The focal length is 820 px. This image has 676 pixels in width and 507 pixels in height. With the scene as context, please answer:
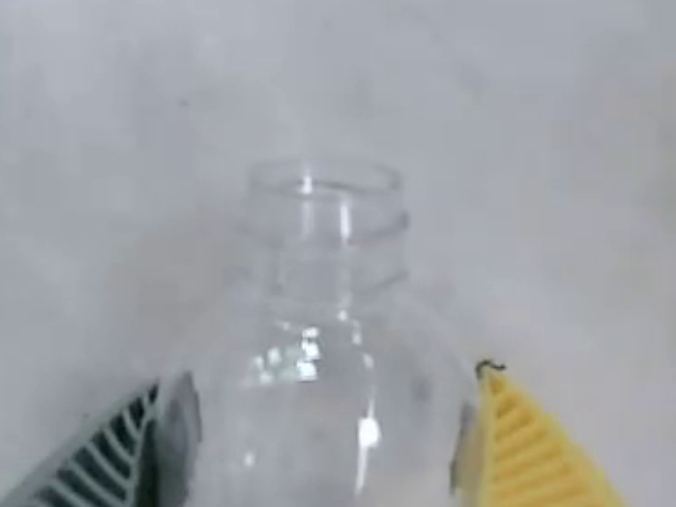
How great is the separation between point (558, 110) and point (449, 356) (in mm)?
44

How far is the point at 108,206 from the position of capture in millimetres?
138

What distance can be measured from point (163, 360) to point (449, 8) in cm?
7.6

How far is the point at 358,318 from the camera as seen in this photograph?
5.57 inches

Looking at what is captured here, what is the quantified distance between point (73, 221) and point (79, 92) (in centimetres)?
2.2

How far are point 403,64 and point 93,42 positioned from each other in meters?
0.051

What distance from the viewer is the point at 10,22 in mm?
133

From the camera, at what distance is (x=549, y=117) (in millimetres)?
137

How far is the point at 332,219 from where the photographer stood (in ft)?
0.462

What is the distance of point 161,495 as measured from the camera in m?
0.121

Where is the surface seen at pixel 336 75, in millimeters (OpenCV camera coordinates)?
(0, -29, 135)

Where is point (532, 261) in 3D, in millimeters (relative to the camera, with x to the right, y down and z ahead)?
(33, 1, 141)

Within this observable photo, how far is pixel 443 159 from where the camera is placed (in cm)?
13.8

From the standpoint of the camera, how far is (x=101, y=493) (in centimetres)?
10.8
